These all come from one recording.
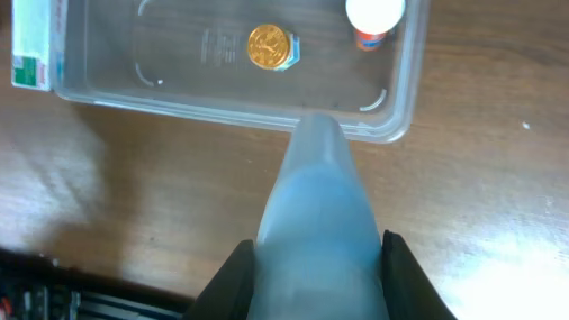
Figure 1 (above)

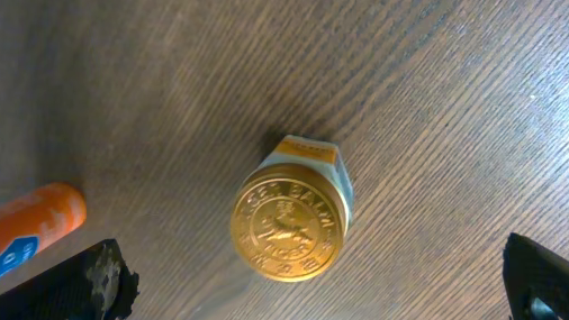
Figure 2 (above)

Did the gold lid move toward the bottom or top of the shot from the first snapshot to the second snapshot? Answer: bottom
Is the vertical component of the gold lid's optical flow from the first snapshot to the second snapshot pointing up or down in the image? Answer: down
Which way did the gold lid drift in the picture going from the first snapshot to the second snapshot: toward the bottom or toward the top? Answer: toward the bottom
